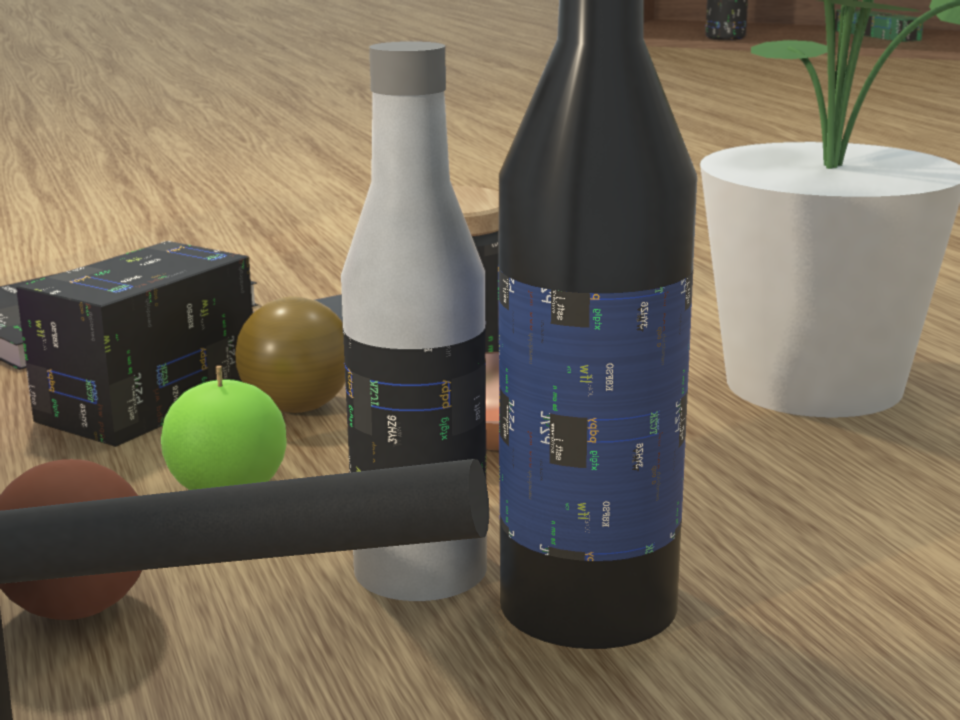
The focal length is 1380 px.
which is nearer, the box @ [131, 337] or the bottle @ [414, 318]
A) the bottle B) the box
A
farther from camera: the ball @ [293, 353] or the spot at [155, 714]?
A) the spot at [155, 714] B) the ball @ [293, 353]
B
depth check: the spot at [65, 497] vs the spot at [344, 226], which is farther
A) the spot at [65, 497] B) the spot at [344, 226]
B
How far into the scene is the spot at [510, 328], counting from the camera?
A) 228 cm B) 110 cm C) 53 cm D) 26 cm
C
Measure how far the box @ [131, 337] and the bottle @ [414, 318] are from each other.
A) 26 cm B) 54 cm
A
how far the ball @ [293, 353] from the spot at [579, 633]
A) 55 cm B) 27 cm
B
